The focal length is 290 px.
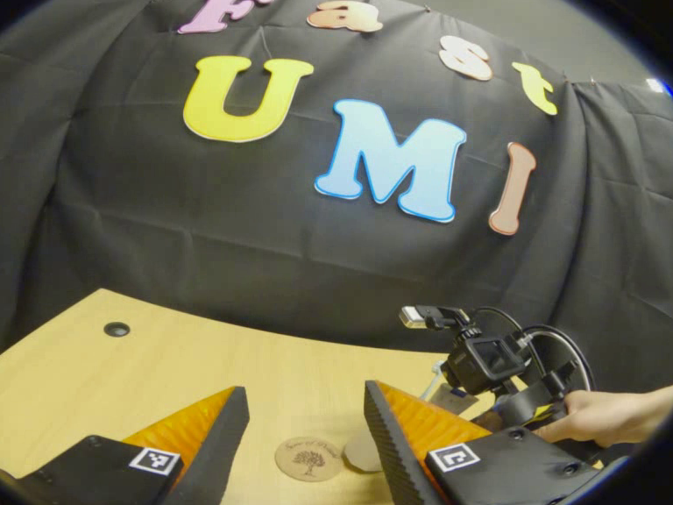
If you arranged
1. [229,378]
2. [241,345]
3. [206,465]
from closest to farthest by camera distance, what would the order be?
[206,465] < [229,378] < [241,345]

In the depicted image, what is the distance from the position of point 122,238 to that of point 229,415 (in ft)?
2.66

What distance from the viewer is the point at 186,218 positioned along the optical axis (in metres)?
0.68

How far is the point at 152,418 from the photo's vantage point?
287 millimetres

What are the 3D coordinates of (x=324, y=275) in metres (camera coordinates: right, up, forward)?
(-0.031, -0.070, 0.744)

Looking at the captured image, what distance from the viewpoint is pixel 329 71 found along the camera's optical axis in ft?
2.23

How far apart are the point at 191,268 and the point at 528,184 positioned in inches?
45.15

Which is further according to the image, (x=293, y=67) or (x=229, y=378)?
(x=293, y=67)

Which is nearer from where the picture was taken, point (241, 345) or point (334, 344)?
point (241, 345)

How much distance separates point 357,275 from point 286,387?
385 millimetres

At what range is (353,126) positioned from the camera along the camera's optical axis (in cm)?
71.0

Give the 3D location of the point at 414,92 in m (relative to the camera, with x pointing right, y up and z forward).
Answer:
(0.260, 0.565, 0.721)

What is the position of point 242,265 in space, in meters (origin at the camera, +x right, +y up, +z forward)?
(-0.249, -0.037, 0.712)

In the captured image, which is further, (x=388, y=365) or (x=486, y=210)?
(x=486, y=210)

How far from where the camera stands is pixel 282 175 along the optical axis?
0.70 meters

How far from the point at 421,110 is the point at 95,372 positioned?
1.09m

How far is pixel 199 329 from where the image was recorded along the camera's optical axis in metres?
0.61

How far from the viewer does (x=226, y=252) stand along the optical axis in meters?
0.70

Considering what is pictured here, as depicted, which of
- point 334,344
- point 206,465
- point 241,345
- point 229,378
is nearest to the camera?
point 206,465

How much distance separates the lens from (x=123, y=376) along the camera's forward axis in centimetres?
34.4

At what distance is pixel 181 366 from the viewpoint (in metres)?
0.45

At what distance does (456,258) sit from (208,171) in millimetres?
761

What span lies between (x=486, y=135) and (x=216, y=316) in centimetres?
106.5
